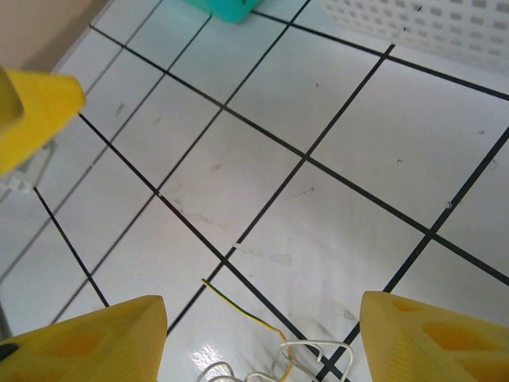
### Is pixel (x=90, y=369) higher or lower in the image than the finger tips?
In the image, pixel (x=90, y=369) appears lower than the finger tips.

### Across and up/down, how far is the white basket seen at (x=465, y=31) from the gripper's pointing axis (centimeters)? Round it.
Go 11 centimeters to the right and 8 centimeters up.

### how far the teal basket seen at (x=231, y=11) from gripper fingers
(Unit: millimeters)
289 millimeters.

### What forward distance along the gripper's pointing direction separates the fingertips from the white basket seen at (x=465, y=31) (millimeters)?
That'd be 125 millimeters.

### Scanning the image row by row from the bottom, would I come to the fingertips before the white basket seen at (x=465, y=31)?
Yes.

